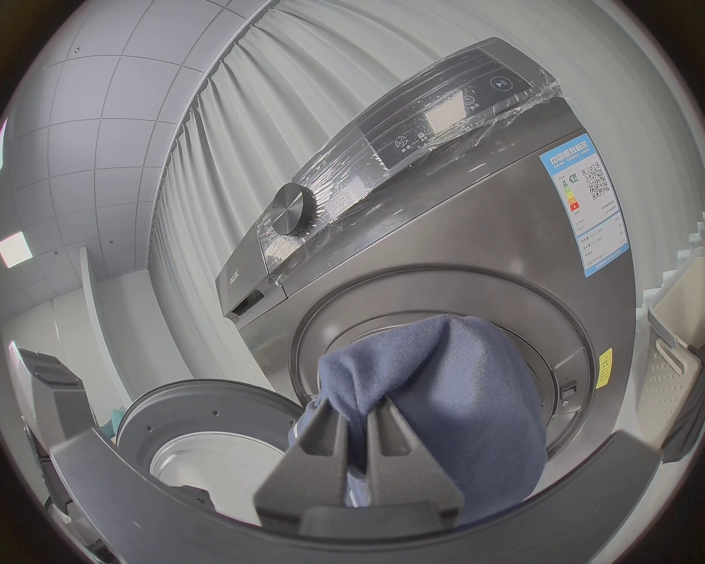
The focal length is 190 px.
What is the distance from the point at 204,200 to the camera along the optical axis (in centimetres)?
111.0

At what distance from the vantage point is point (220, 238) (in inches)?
42.86

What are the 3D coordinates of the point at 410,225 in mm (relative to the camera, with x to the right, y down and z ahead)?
(49, -48, 156)

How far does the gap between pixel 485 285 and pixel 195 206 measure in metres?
1.84

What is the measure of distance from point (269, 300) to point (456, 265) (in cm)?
24.5

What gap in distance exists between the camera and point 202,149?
104.1cm

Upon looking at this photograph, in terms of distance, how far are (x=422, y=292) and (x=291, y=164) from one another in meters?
0.91

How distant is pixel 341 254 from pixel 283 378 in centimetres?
27.8

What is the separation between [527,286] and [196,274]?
2.03 metres

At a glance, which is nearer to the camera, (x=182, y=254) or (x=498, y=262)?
(x=498, y=262)

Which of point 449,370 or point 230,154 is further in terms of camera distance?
point 230,154

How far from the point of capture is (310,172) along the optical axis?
0.19 meters

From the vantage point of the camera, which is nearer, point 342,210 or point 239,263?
point 342,210

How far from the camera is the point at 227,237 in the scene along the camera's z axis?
3.358 feet

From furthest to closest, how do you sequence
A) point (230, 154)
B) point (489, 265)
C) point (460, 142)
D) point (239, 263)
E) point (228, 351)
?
1. point (228, 351)
2. point (230, 154)
3. point (239, 263)
4. point (489, 265)
5. point (460, 142)

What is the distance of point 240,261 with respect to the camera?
11.08 inches

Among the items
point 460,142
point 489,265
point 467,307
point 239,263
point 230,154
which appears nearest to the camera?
point 460,142

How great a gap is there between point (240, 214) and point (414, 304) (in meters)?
1.12

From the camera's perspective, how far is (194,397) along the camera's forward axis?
0.692ft

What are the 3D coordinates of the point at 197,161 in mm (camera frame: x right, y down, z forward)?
(-1231, -949, 1088)

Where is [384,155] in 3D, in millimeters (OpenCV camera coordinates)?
(26, -108, 145)

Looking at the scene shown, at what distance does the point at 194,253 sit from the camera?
1.36 m

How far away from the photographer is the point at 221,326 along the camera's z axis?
139.7 centimetres
